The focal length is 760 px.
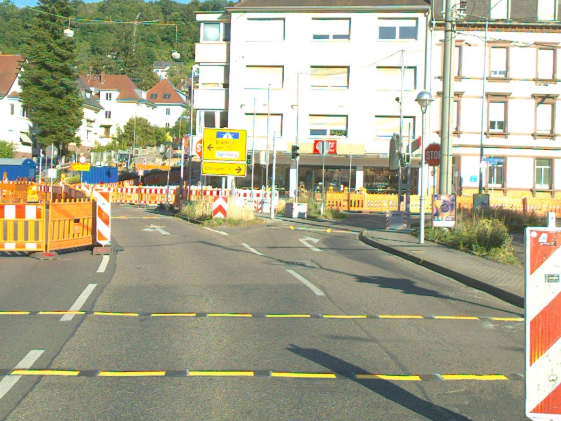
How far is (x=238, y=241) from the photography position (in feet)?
65.8

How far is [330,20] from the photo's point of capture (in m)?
48.9

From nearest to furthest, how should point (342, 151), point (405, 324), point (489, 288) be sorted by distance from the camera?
point (405, 324)
point (489, 288)
point (342, 151)

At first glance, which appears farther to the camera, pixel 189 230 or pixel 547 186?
pixel 547 186

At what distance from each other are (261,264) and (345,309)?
4978 mm

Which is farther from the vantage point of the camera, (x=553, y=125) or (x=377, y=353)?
(x=553, y=125)

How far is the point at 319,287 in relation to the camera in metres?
11.4

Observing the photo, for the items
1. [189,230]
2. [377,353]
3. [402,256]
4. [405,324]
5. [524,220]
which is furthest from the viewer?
[524,220]

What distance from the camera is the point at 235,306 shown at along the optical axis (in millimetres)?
9589

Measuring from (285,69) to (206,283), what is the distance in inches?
1517

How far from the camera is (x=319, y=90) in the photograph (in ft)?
160

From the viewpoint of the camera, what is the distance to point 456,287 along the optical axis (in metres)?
12.0

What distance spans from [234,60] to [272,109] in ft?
13.3

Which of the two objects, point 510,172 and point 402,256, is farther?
point 510,172

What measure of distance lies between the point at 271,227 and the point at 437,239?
765 cm

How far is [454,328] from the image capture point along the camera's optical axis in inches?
331

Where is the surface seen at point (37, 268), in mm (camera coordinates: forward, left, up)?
(13188, 4251, -970)

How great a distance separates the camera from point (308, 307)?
9555 mm

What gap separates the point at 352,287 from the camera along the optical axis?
37.5 ft

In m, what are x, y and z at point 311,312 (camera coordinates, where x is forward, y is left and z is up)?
(9.17, -0.37, -1.16)

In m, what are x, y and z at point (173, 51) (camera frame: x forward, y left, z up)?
(42.93, 6.10, 8.68)

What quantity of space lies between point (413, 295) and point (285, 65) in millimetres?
39511

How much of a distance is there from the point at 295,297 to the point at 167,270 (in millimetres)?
3530
